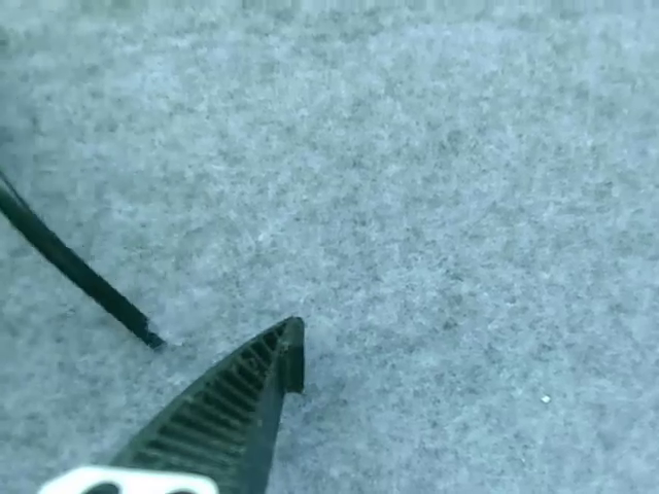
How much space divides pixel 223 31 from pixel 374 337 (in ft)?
0.329

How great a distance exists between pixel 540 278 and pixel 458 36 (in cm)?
7.6

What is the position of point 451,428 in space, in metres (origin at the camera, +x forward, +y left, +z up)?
(0.126, -0.030, -0.049)

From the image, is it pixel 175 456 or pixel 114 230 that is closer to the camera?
pixel 175 456

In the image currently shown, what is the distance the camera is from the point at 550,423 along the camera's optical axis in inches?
4.99

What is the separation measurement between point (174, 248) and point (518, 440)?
0.107m

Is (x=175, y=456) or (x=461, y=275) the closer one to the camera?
(x=175, y=456)

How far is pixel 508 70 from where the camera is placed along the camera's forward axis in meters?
0.141

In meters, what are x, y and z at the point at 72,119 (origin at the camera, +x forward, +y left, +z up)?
(0.133, 0.077, 0.036)

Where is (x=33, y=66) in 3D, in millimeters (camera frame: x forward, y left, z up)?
(135, 90, 53)

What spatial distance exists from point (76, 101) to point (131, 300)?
0.196 ft

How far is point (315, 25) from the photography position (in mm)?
141

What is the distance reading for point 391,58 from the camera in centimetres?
14.0

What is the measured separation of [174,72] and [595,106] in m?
0.126

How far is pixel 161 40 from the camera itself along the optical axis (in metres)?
0.138

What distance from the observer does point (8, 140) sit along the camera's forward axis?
131 mm

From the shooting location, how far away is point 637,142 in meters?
0.139

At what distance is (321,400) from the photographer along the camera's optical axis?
12.6cm

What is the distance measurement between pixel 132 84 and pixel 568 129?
12.9 centimetres

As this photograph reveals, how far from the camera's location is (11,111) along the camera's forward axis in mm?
133
